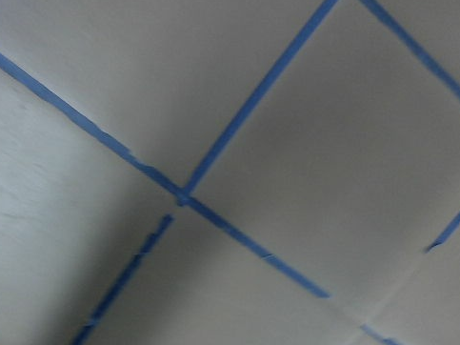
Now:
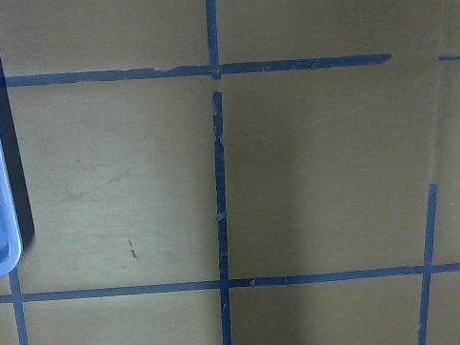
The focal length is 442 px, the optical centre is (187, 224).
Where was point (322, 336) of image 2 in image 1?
out of view
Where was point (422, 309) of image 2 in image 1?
out of view
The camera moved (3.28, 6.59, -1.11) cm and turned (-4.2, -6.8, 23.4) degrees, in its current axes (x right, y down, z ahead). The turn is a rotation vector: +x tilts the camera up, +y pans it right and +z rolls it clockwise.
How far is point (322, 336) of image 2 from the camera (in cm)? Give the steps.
Match in image 1: out of view, so can't triangulate
Estimated depth ~ 53.6 cm
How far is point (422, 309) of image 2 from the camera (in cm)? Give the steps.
Match in image 1: out of view, so can't triangulate
Estimated depth ~ 53.2 cm
